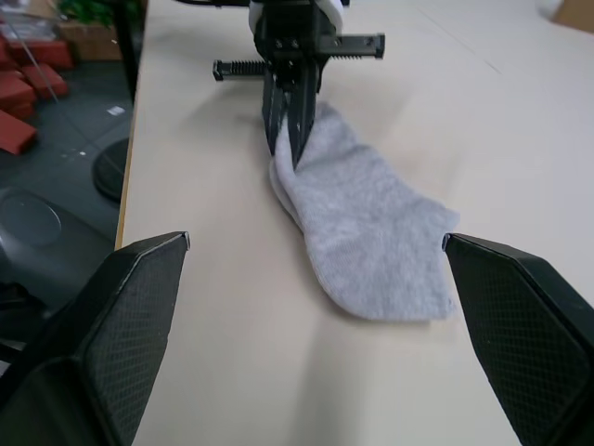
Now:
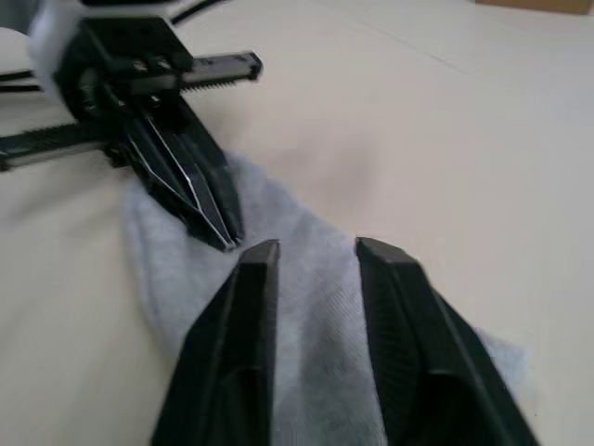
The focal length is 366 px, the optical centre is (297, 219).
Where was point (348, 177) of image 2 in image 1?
[403, 141]
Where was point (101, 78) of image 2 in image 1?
[269, 48]
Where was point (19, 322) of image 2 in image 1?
[203, 176]
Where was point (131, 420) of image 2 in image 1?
[264, 229]
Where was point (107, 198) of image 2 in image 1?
[248, 123]
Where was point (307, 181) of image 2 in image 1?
[375, 138]
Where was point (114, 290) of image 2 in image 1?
[254, 171]
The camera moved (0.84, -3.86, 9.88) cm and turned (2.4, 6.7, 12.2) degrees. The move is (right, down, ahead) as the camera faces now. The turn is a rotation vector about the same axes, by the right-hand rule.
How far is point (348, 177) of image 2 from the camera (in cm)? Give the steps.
Match in image 1: (403, 141)
Lens distortion: small
With the camera's turn undone = (403, 141) rotated by (-2.4, -6.7, -12.2) degrees = (341, 143)
Parallax in y = 143 − 177 = -34 px
Pixels from centre = 143 − 219 = -76 px
Depth = (focal length × move down − pixels from centre × move ahead) / parallax = (366 × (-3.86) − (-76) × 9.88) / (-34) = (-1412.76 − (-750.88)) / (-34) = -661.88 / (-34) = 19.5 cm
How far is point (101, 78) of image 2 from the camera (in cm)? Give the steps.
Match in image 1: (269, 48)
Lens distortion: small
With the camera's turn undone = (269, 48) rotated by (-2.4, -6.7, -12.2) degrees = (192, 77)
Parallax in x = 192 − 101 = 91 px
Pixels from centre = 192 − 297 = -105 px
Depth = (focal length × move right − pixels from centre × move ahead) / parallax = (366 × 0.84 − (-105) × 9.88) / 91 = (307.44 − (-1037.4)) / 91 = 1344.84 / 91 = 14.8 cm
